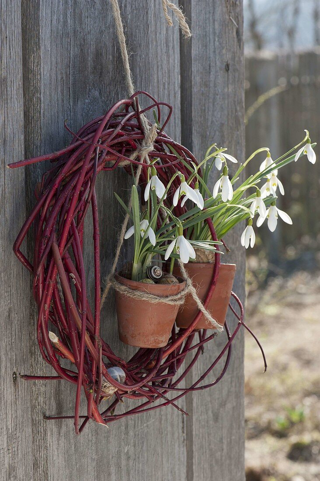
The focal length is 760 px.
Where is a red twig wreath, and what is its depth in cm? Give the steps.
Pixel: (70, 277)
Edges: (89, 123), (118, 416)
Size in the image = √((118 − 89)² + (416 − 123)²) = 294 px
Real size ≈ 25.3 cm
Distance = focal length × real size / size in the image = 760 × 25.3 / 294 = 65.4 cm
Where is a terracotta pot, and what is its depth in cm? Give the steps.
Pixel: (146, 314)
Edges: (138, 346), (153, 284)
Size in the image = √((153 − 138)² + (346 − 284)²) = 64 px
Real size ≈ 5.8 cm
Distance = focal length × real size / size in the image = 760 × 5.8 / 64 = 68.9 cm
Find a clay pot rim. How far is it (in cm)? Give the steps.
Pixel: (147, 286)
Edges: (115, 279), (183, 287)
Size in the image = √((183 − 115)² + (287 − 279)²) = 68 px
Real size ≈ 6.1 cm
Distance = focal length × real size / size in the image = 760 × 6.1 / 68 = 68.2 cm
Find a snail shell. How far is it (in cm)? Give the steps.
Pixel: (115, 376)
Edges: (104, 398), (120, 367)
Size in the image = √((120 − 104)² + (398 − 367)²) = 35 px
Real size ≈ 3.0 cm
Distance = focal length × real size / size in the image = 760 × 3.0 / 35 = 65.1 cm
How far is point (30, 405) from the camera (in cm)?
68.8
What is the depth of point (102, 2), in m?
0.73
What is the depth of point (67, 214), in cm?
63.0
